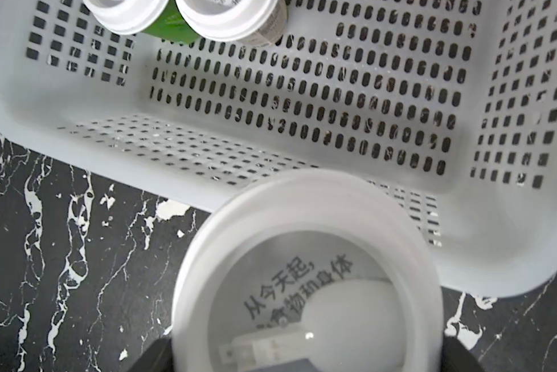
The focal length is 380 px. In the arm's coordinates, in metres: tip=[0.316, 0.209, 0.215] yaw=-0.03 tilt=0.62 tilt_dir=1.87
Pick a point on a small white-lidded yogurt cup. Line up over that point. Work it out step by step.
Small white-lidded yogurt cup: pixel (307, 313)
Going straight down, the gripper lands at: (308, 356)
Error right in the picture: about 0.003 m
Error up in the picture: about 0.014 m
Picture right, in the arm's axes = (cos(yaw), sin(yaw)) = (cos(-0.03), sin(-0.03)) = (1.000, -0.030)
Picture up, in the arm's axes = (-sin(yaw), cos(yaw)) = (0.030, 1.000)
Move = error right * picture right + error up * picture up = 0.003 * (1.000, -0.030) + 0.014 * (0.030, 1.000) = (0.003, 0.014) m
New position = tip + move = (0.316, 0.209) + (0.003, 0.014) = (0.319, 0.223) m
Distance to move = sqrt(0.003^2 + 0.014^2) = 0.014 m
Lined up before the move (within 0.02 m)? 0.014 < 0.02, so yes
